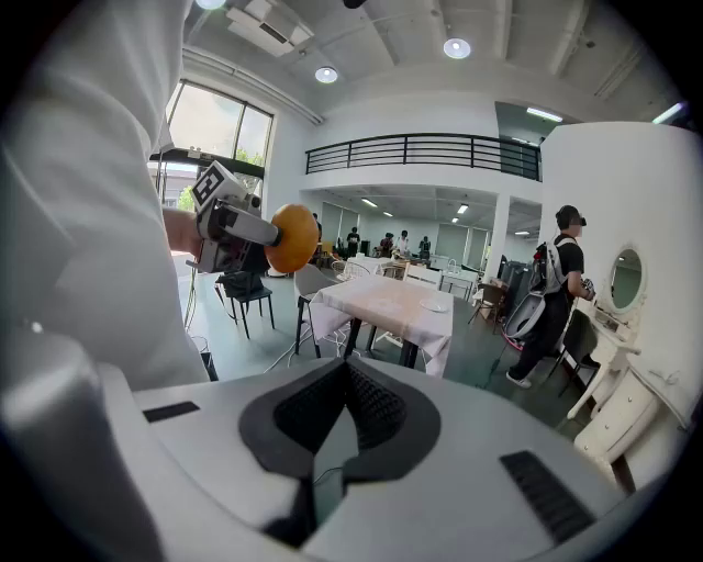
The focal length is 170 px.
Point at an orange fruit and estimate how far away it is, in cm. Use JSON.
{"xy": [293, 253], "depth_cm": 19.8}
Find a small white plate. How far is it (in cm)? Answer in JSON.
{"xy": [425, 303], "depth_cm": 90.0}
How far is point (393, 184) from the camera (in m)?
3.621
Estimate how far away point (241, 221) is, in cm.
17.2
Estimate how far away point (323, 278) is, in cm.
155.4
